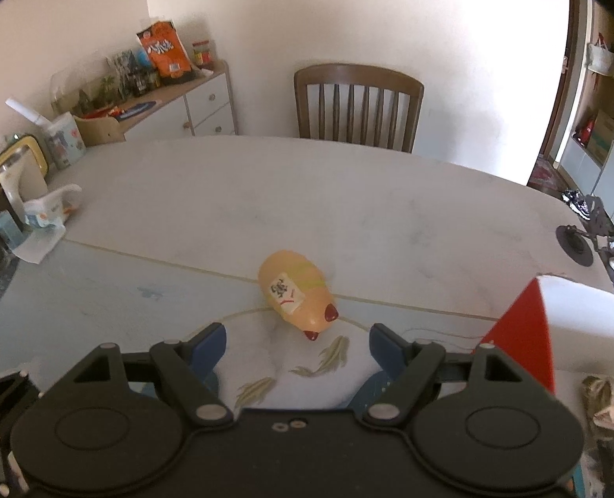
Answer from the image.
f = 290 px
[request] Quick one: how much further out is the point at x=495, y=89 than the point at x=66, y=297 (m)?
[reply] 0.519 m
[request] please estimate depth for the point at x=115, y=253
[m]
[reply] 0.312 m
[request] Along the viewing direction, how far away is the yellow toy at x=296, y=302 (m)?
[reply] 0.212 m
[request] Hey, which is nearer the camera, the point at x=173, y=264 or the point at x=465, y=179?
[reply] the point at x=173, y=264
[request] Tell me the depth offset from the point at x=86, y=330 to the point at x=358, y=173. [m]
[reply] 0.173 m
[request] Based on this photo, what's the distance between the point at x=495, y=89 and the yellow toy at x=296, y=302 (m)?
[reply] 1.096 m
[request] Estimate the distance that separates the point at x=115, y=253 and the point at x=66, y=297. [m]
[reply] 0.088 m
